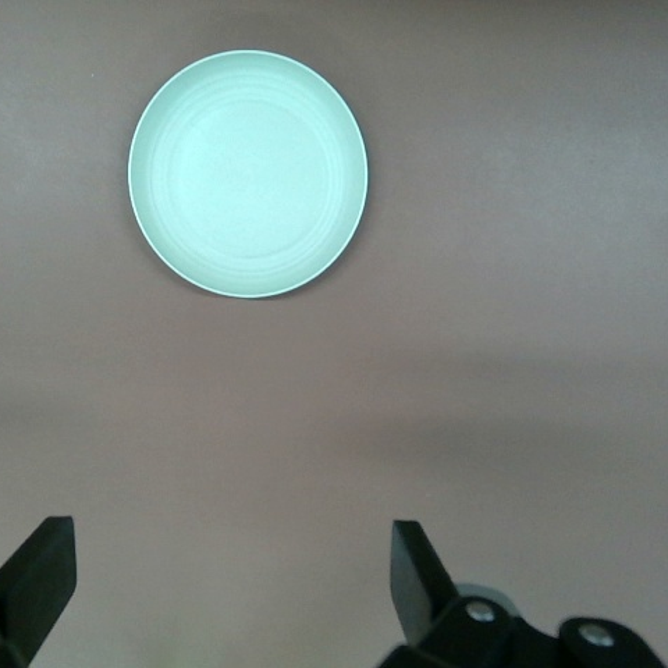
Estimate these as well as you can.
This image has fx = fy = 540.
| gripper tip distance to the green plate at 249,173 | 427 millimetres |
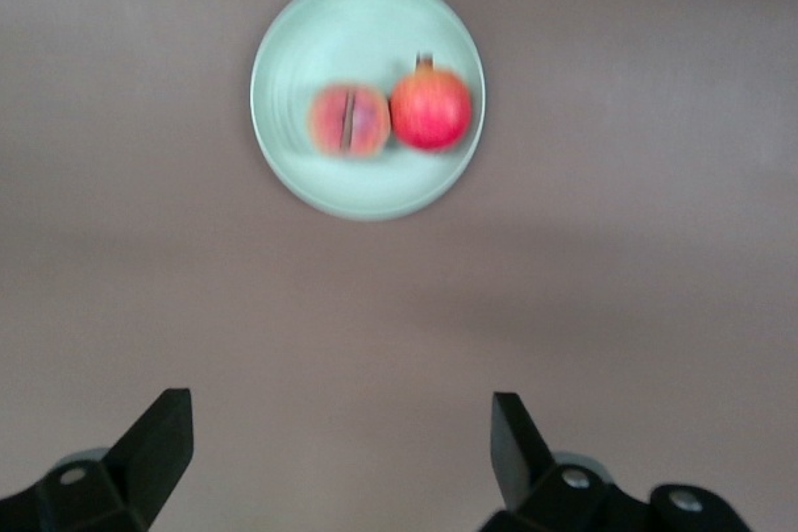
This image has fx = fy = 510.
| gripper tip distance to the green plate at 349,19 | 415 millimetres |
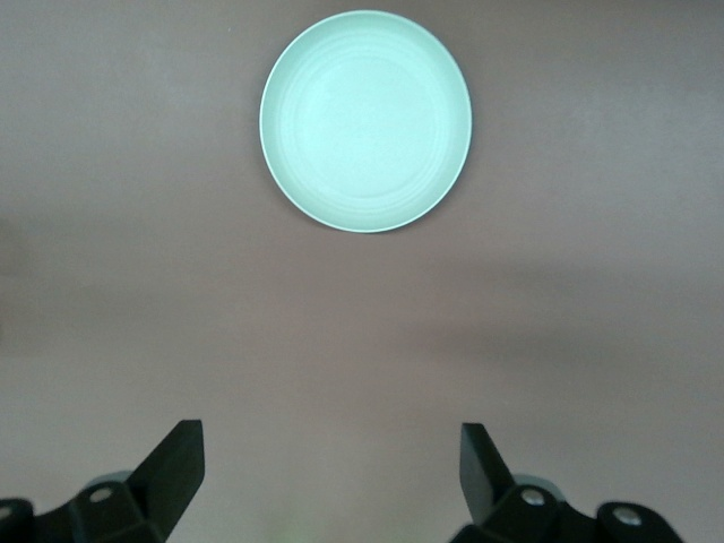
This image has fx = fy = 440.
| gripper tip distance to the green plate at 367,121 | 396 millimetres |
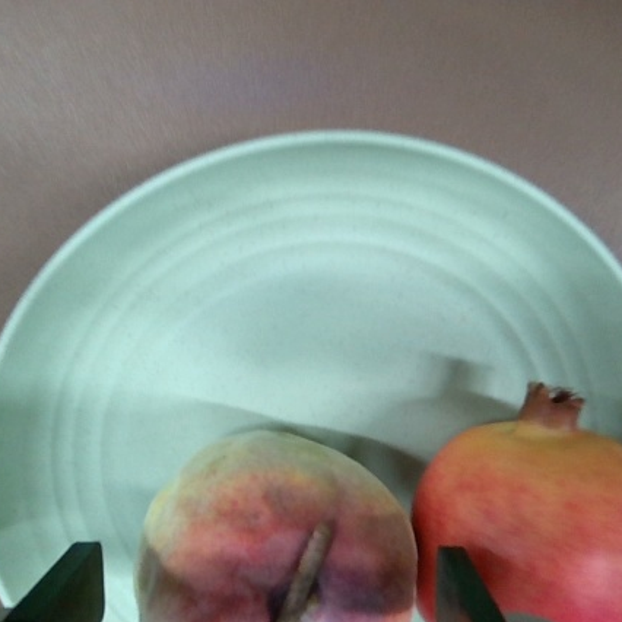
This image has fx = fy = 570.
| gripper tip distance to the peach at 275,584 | 24 millimetres |
